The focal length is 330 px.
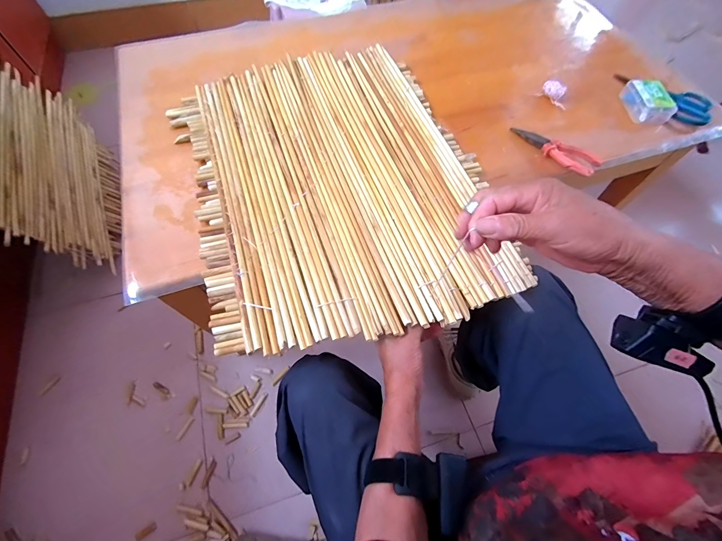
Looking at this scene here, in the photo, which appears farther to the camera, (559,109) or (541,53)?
(541,53)

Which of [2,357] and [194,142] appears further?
[2,357]

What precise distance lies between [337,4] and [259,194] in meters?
0.887

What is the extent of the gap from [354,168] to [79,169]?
0.835m

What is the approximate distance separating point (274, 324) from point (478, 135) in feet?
1.553

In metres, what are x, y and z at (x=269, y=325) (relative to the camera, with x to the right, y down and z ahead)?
(-0.108, 0.066, 0.386)

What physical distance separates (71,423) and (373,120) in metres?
0.904

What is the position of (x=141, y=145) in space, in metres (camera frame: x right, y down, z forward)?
(-0.355, -0.203, 0.527)

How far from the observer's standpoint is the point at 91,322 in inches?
31.94

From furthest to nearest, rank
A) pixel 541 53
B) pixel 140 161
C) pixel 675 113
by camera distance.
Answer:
pixel 541 53, pixel 675 113, pixel 140 161

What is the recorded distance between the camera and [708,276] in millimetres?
227

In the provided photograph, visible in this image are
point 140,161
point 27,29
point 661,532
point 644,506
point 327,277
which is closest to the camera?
point 661,532

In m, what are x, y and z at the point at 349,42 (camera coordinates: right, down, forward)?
(-0.023, -0.459, 0.655)

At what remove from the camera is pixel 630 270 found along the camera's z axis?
0.803 feet

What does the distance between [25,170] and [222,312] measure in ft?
2.396

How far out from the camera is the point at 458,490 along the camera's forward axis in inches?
13.25

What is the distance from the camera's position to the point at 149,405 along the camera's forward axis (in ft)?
2.452

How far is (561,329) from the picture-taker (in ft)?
1.341

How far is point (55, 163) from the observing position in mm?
809

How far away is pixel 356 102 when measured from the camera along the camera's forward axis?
0.571 metres

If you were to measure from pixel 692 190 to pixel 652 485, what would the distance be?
4.043ft

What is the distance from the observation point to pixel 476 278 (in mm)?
421

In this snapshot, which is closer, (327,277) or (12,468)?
(327,277)
